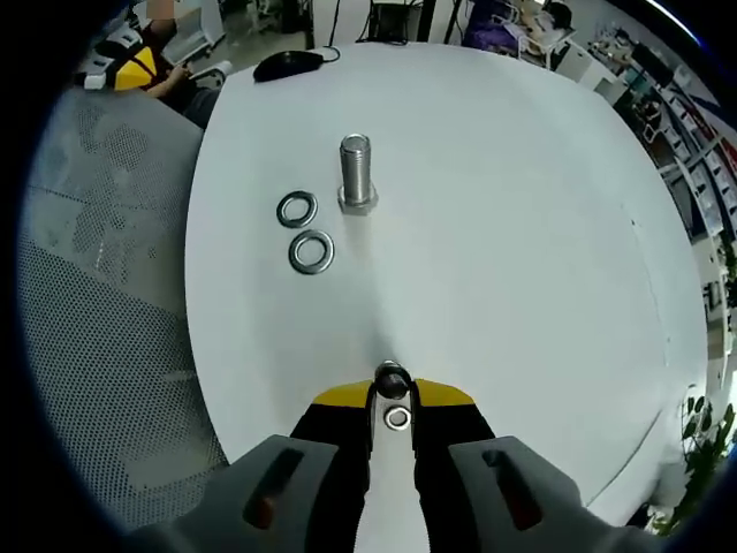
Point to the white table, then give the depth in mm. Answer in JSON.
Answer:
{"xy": [518, 230], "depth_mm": 211}

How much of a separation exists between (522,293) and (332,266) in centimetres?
16.6

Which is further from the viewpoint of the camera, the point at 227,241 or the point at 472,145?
the point at 472,145

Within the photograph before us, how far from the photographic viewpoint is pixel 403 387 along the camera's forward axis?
121mm

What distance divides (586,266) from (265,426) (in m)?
0.360

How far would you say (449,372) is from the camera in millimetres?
168

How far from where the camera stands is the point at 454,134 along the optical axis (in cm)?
24.2

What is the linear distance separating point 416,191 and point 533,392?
0.697 feet

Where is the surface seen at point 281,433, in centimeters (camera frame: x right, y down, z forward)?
(-7.6, 11.9, 14.3)

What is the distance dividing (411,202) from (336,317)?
11.7 centimetres

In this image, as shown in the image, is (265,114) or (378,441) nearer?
(378,441)

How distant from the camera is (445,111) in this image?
256 millimetres

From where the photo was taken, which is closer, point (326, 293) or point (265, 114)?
point (326, 293)

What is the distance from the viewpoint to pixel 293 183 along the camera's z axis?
0.203 m

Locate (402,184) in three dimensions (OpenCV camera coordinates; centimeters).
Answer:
(1.8, -8.3, 21.2)

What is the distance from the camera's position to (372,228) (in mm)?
196

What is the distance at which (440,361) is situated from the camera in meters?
0.171

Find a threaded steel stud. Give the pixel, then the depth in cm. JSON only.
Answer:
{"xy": [357, 172], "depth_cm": 15.2}

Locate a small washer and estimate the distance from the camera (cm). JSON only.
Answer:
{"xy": [396, 418], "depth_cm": 15.5}

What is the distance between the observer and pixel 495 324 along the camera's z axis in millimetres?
182
